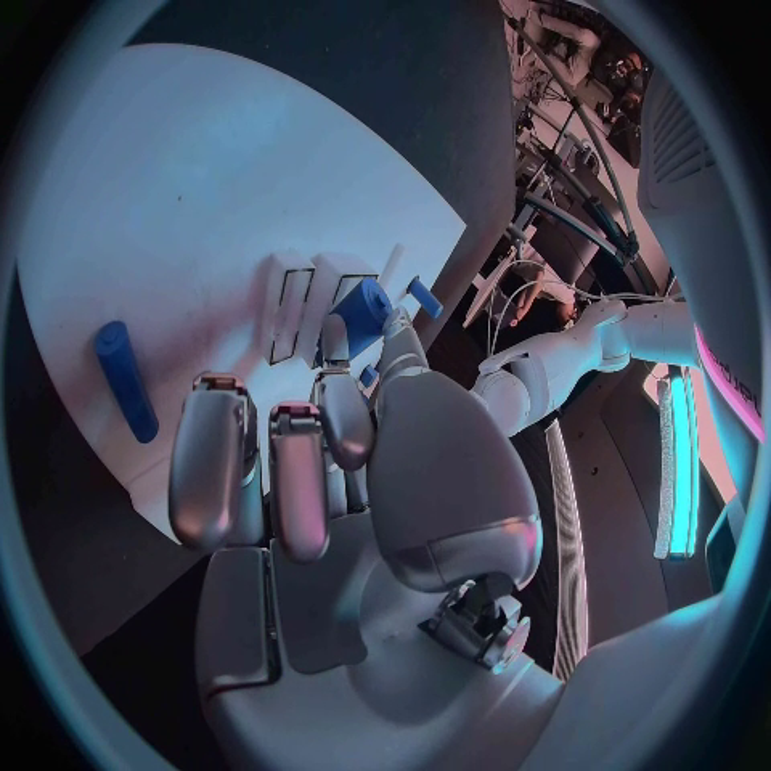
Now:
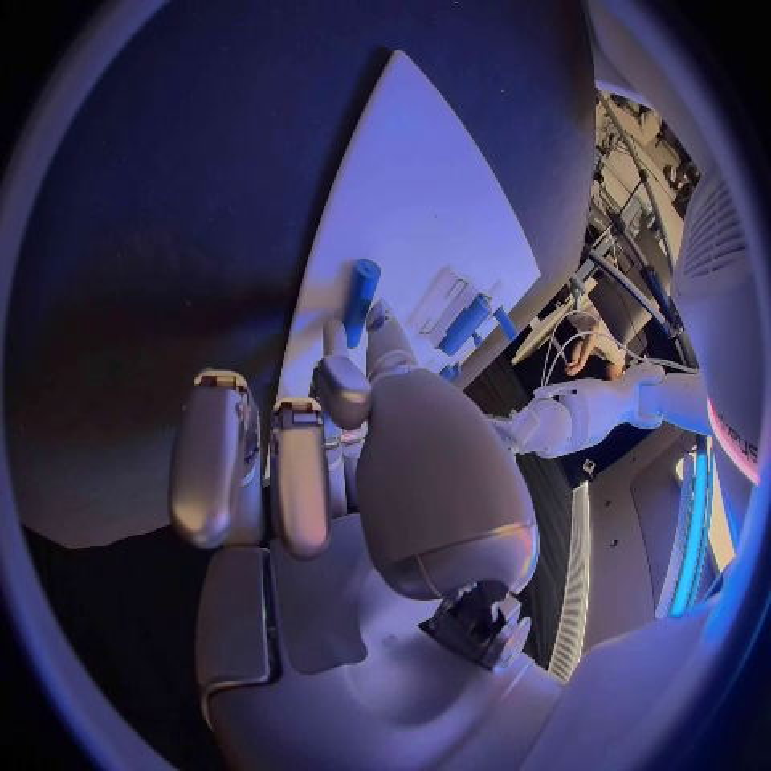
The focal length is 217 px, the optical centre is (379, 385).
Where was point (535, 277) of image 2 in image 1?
[459, 230]
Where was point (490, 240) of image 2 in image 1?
[345, 188]
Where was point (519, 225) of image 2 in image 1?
[401, 156]
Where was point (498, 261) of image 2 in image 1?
[382, 218]
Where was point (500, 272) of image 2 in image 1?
[393, 233]
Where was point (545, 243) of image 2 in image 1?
[461, 183]
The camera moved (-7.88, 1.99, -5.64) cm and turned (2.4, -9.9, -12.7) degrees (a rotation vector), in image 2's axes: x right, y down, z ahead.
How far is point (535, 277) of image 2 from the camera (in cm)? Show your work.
Same point in image 1: (459, 230)
Lens distortion: too large to triangulate
Estimated depth ≈ 29.4 cm
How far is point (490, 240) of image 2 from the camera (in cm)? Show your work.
Same point in image 1: (345, 188)
Lens distortion: too large to triangulate
Estimated depth ≈ 15.8 cm
